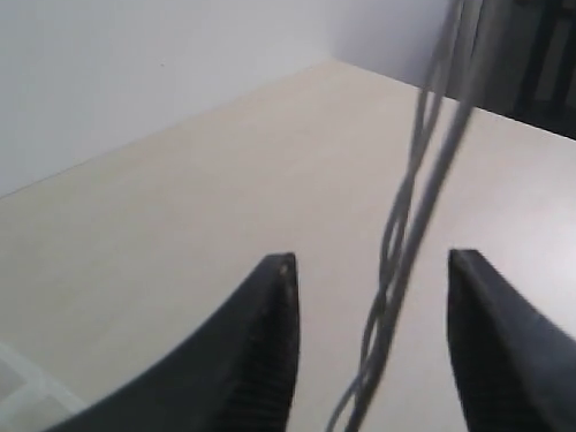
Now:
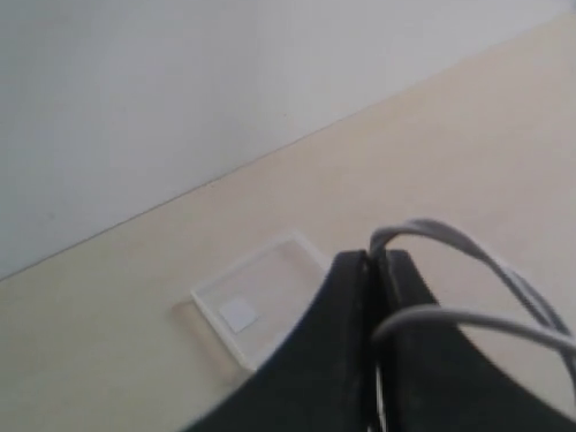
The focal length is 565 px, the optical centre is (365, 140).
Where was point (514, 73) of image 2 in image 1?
[271, 113]
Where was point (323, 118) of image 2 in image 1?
[25, 167]
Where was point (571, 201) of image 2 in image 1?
[330, 233]
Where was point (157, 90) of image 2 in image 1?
out of view
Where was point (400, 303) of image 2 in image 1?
on the gripper
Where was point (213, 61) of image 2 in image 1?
out of view
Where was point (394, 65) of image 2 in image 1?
[125, 102]
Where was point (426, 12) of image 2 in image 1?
[162, 42]
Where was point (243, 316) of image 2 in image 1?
out of view
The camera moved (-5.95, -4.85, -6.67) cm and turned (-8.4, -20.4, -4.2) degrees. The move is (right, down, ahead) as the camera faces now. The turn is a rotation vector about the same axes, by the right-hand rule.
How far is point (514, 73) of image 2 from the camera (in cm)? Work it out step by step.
Same point in image 1: (271, 113)
Lens distortion: small
Without the rotation = (271, 113) rotated by (8.4, 20.4, 4.2) degrees = (480, 28)
Shift in y = 28 - 73 = -45 px
Pixels from centre = 28 - 140 = -112 px
Depth = (focal length · move down - pixels from centre · move ahead) / shift = (565 · (-4.85) - (-112) · (-6.67)) / (-45) = (-2740.25 - 747.04) / (-45) = -3487.29 / (-45) = 77.5 cm
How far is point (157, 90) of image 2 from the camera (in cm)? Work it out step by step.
Same point in image 1: out of view, so can't triangulate
Depth ≈ 52.2 cm
